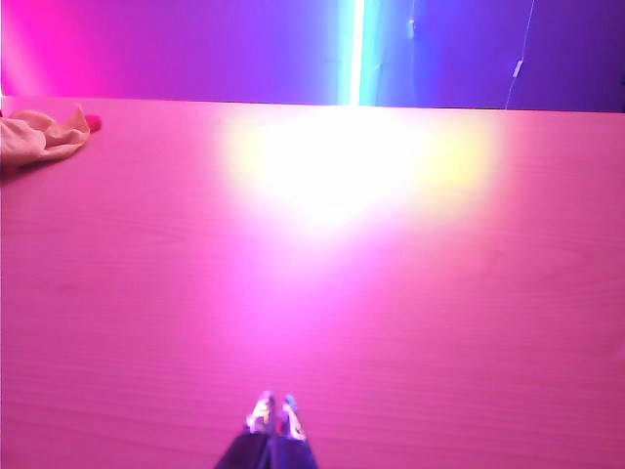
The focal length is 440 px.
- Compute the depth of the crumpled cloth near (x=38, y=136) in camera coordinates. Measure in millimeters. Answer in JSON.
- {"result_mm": 515}
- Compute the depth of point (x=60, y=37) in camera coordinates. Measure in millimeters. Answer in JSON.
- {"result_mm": 1734}
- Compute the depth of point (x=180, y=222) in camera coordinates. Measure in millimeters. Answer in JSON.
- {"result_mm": 412}
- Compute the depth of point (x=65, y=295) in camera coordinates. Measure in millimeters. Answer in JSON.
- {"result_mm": 328}
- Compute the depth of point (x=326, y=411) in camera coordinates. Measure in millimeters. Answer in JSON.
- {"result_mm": 246}
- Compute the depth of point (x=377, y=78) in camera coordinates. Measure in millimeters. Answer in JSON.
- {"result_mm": 1759}
